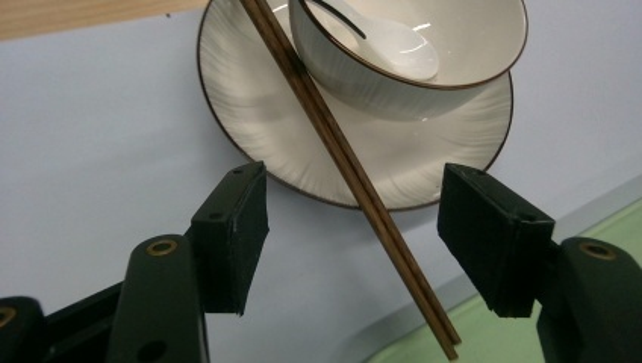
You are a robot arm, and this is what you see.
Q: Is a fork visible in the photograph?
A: No, a fork is not visible in the photograph.
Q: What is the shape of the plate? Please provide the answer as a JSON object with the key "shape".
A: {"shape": "round"}
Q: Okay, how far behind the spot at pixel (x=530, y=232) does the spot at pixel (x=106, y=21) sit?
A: approximately 13.1cm
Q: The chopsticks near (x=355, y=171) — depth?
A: approximately 15.1cm
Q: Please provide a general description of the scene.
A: A pale bowl containing a white spoon rests on a round, pale plate with a dark rim, and a pair of brown chopsticks lies across the plate. The tableware is set on a whitish surface, with a green area at the lower right and a wood-toned area at the upper left. Two black gripper fingers extend into view from the lower left and lower right.
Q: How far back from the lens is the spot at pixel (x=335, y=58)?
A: approximately 13.3cm
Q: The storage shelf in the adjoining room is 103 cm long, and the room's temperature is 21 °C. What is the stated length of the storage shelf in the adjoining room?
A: 103 cm
